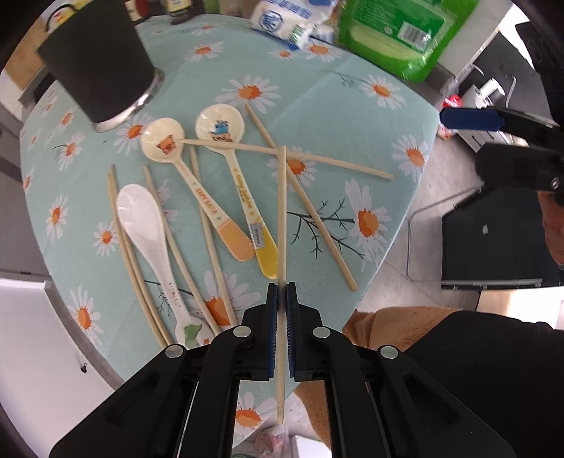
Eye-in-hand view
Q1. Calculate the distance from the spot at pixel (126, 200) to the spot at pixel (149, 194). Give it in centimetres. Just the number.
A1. 2.1

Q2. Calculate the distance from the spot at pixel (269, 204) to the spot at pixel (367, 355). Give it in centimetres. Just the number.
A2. 12.8

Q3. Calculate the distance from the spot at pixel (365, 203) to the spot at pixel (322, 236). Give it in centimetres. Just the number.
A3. 4.8

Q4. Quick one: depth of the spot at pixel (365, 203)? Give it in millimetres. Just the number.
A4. 172

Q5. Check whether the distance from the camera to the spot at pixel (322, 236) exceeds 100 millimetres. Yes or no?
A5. yes

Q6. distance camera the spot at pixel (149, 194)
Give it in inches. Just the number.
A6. 5.5

